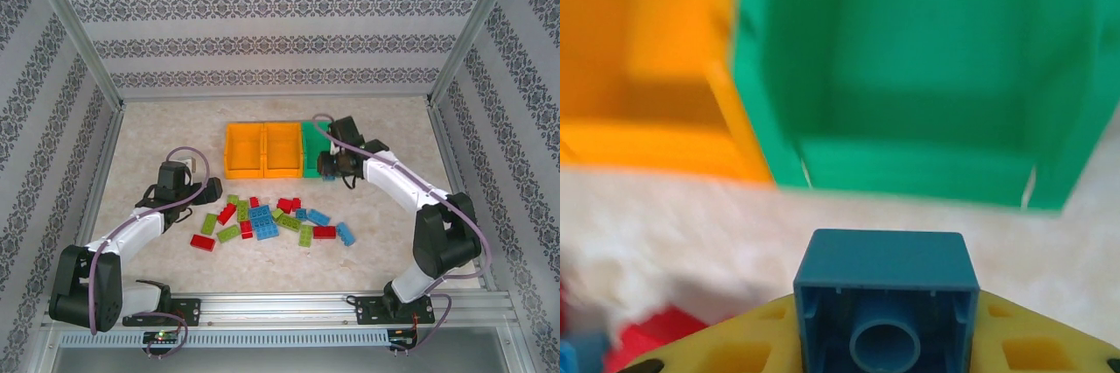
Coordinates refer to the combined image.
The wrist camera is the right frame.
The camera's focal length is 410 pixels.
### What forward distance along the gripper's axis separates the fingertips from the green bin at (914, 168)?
About 75 mm.

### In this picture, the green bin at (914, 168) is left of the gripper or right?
I'd say right.

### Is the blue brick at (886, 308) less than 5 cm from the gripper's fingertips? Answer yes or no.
Yes

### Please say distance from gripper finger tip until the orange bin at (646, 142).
The orange bin at (646, 142) is 144 mm away.

